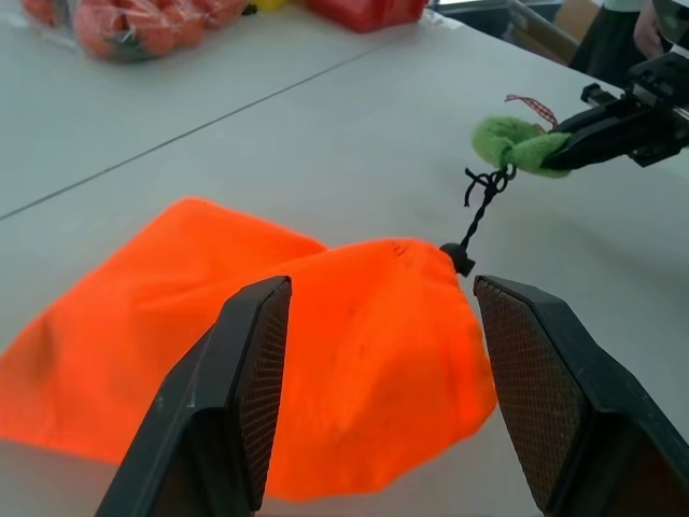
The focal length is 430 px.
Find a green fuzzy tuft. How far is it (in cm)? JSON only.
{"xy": [506, 140], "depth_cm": 26.4}
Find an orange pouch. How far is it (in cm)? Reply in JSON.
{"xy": [389, 381], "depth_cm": 13.1}
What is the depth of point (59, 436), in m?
0.153
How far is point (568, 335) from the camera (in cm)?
6.9
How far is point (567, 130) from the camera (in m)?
0.265
